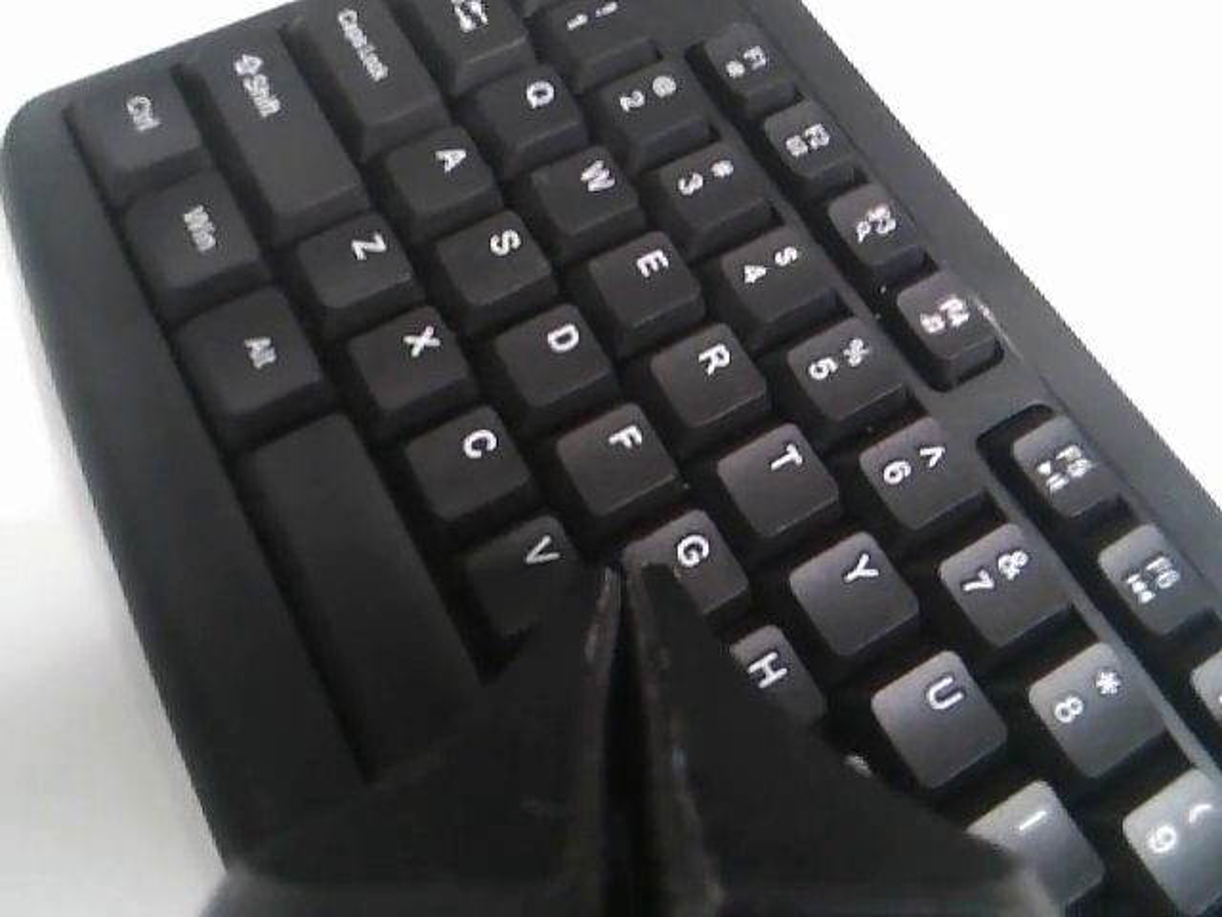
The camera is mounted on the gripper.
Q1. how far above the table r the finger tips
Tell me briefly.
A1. The fingertips are 1.1 inches off the table.

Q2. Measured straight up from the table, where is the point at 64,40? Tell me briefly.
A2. Relative to the table, the height of the point at 64,40 is 0.0 inches.

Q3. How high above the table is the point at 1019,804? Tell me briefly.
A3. The point at 1019,804 is 0.9 inches above the table.

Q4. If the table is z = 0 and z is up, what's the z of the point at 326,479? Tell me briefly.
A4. Relative to the table, the height of the point at 326,479 is 0.7 inches.

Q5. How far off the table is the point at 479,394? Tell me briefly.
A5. The point at 479,394 is 0.7 inches above the table.

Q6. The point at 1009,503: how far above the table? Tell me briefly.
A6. Relative to the table, the height of the point at 1009,503 is 0.8 inches.

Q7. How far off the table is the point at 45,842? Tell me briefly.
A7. Relative to the table, the height of the point at 45,842 is 0.0 inches.

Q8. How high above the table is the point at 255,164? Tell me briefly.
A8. Relative to the table, the height of the point at 255,164 is 0.8 inches.

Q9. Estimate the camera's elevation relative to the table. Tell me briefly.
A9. The lens's height over the table is 5.9 inches.

